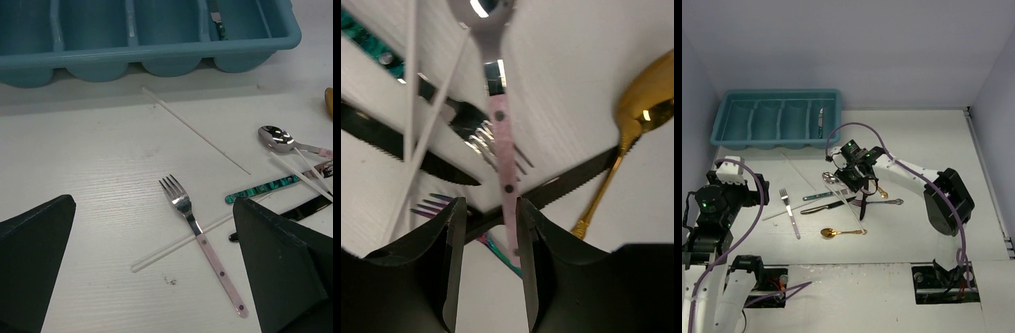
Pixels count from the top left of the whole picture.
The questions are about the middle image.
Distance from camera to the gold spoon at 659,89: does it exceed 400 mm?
no
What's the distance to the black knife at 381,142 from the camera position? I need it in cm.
It's about 17.9 cm away.
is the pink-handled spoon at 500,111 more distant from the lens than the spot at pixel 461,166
no
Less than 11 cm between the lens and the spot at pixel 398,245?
yes
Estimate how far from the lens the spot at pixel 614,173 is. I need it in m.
Somewhere near 0.209 m.
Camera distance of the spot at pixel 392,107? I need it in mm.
It's about 173 mm away.
